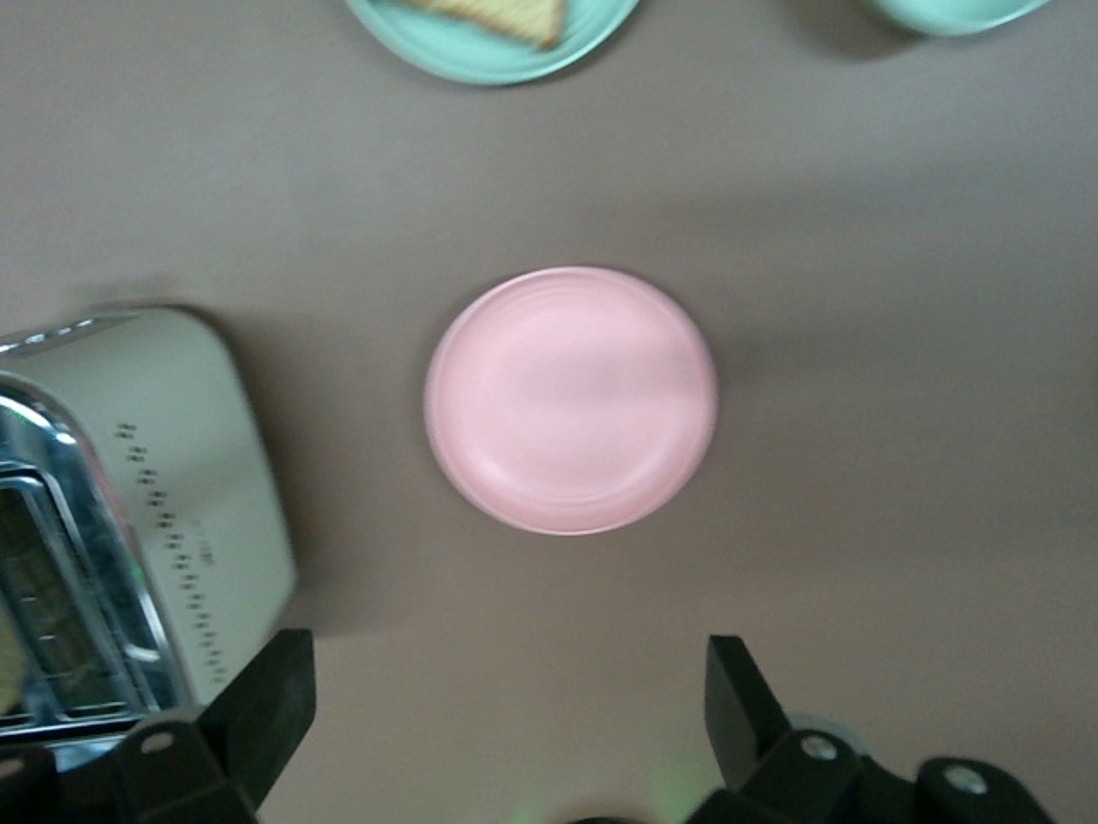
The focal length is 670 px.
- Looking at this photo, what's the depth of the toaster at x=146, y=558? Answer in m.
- Maybe 0.34 m.
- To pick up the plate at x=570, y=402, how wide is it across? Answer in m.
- I'd estimate 0.21 m.
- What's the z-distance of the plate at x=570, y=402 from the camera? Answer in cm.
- Close to 49 cm.
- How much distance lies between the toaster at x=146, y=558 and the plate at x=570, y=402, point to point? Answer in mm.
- Roughly 279 mm in a straight line.
